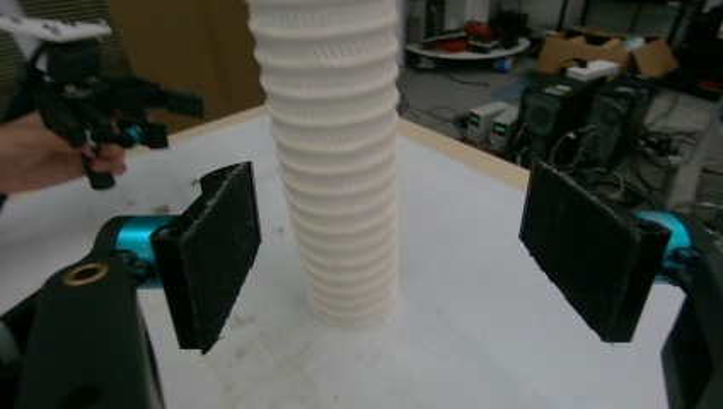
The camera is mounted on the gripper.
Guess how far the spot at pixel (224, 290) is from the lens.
Roughly 8.9 centimetres from the viewpoint.
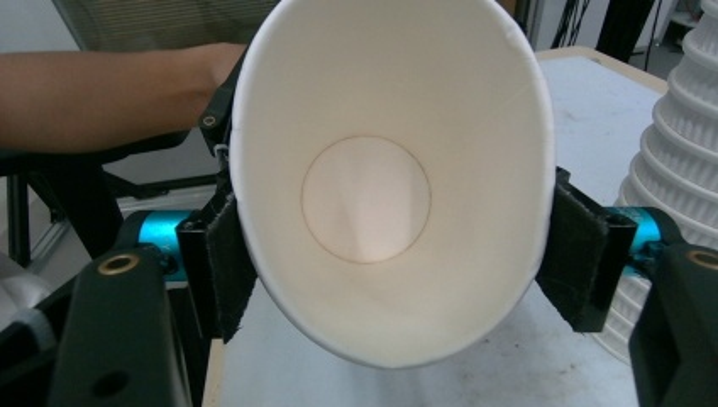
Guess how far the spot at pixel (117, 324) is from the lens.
Roughly 5.5 centimetres from the viewpoint.
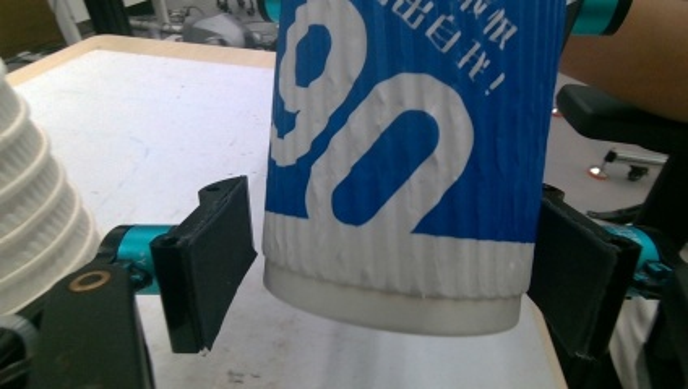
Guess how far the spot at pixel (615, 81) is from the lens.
Roughly 27.0 centimetres from the viewpoint.
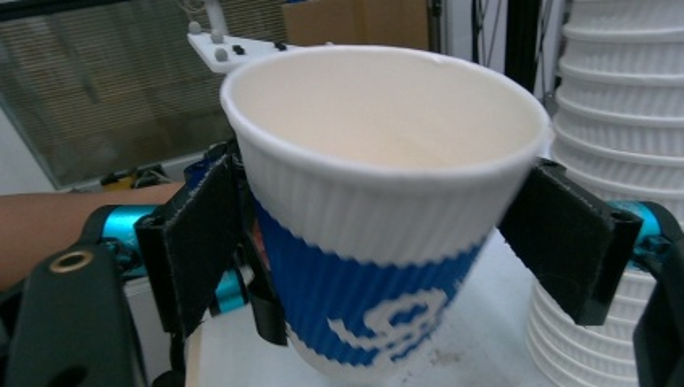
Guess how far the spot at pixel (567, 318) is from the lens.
Roughly 19.5 centimetres from the viewpoint.
